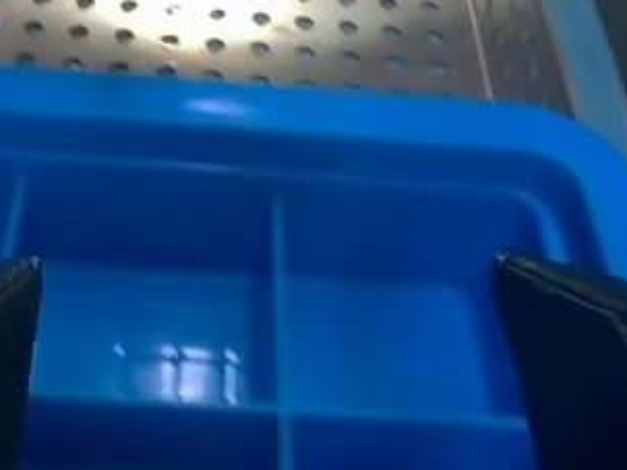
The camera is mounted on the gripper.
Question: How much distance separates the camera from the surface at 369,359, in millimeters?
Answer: About 188mm

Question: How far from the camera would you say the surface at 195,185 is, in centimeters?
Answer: About 16.8cm

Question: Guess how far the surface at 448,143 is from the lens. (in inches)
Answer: About 6.6in

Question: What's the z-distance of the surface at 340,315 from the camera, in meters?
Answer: About 0.192m

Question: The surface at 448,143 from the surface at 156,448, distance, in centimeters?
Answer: About 8.4cm

